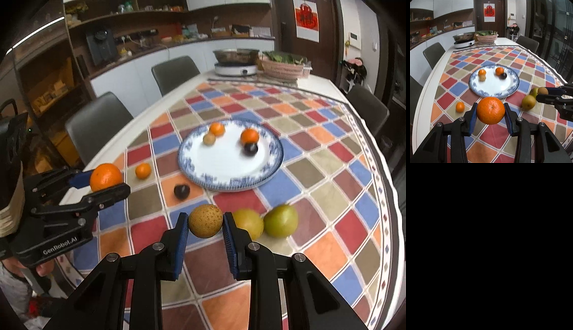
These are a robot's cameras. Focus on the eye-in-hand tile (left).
<question>Before the grasp: does the small speckled brown fruit at <205, 220> fit within a 4 centimetres grip aperture? True or false?</question>
<answer>true</answer>
